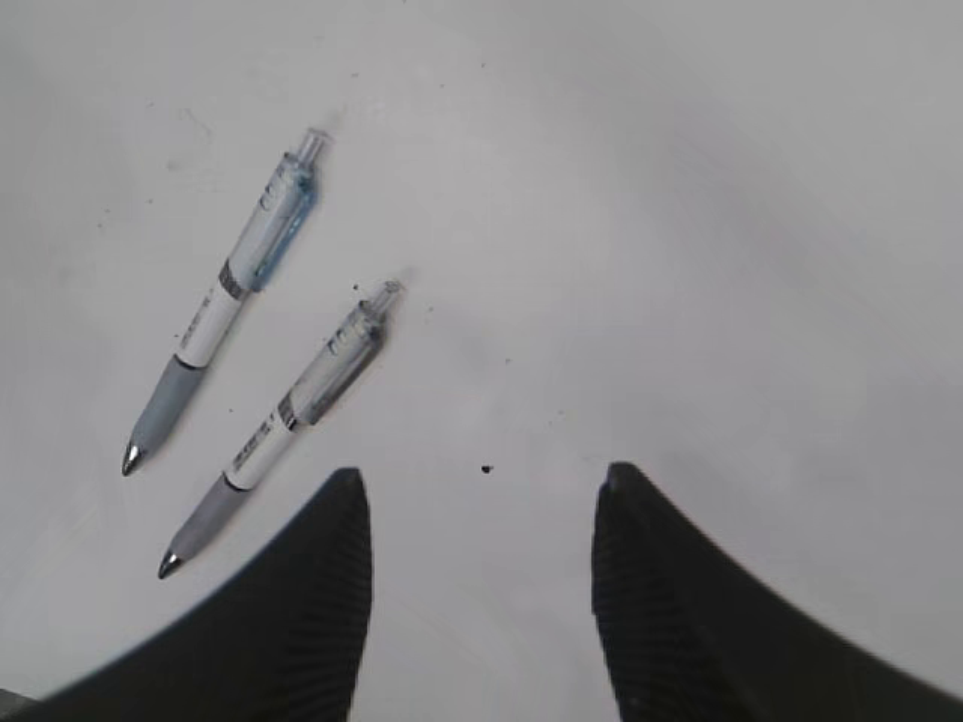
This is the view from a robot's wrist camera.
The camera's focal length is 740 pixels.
1. Find the depth of the grey pen near column 289, row 196.
25.2 centimeters.
2. Which direction and how far sideways to align the fingertips with the grey pen near column 289, row 196?
Left: 6.1 centimeters.
